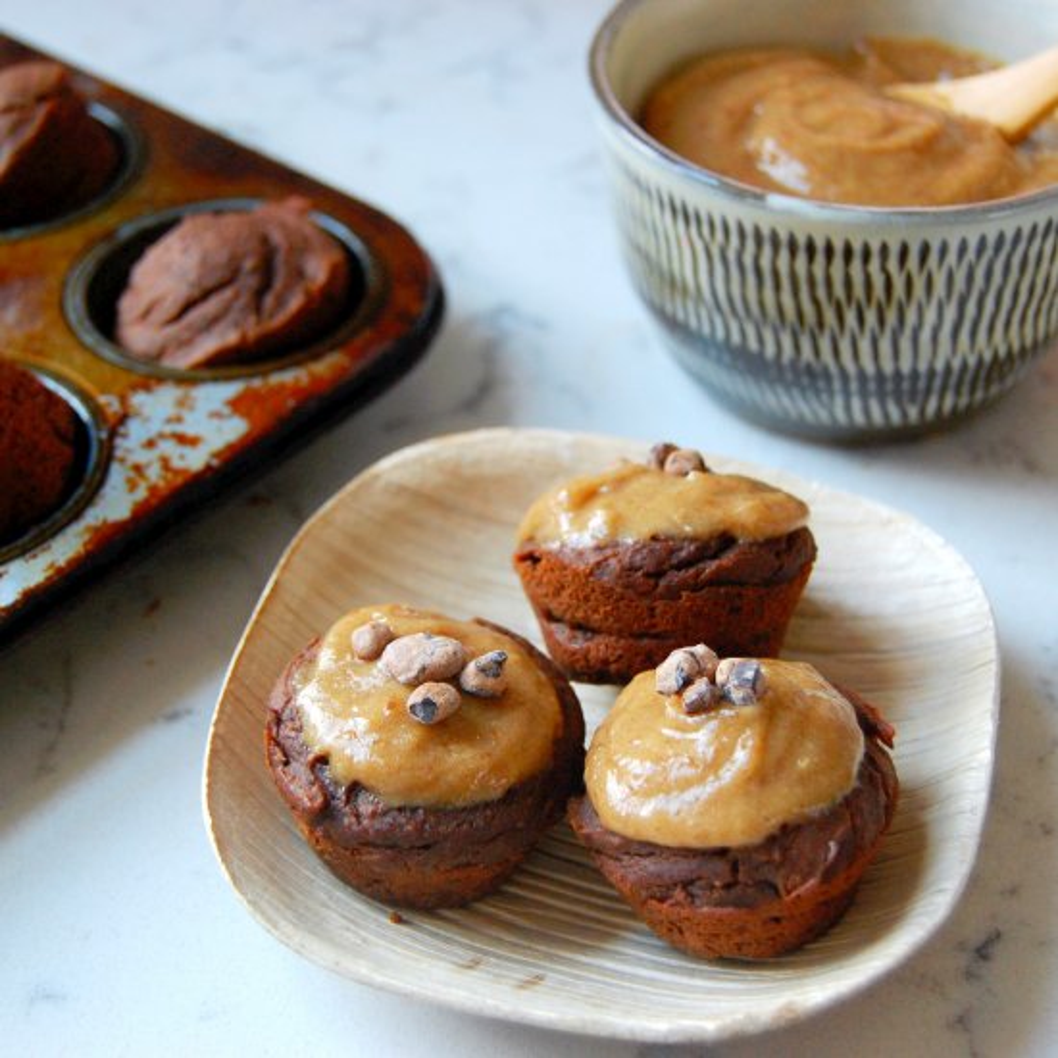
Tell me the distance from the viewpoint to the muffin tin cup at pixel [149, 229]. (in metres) 0.576 m.
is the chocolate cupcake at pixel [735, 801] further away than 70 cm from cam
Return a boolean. False
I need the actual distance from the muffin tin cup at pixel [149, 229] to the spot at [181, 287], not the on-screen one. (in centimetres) 4.2 cm.
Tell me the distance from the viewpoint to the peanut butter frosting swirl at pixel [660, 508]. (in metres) 0.441 m.
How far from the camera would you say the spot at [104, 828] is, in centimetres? 45.0 cm.
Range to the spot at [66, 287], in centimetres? 55.1 cm.
